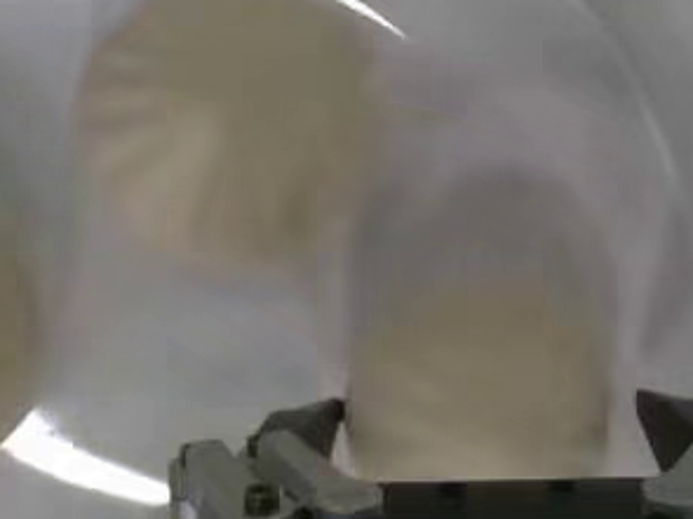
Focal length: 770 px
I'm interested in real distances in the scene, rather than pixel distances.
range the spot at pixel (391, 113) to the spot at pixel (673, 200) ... 9.8 centimetres.
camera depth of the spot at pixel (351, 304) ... 24.5 centimetres.
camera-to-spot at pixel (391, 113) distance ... 24.0 centimetres.
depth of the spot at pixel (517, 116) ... 23.9 centimetres.
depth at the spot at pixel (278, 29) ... 23.4 centimetres.
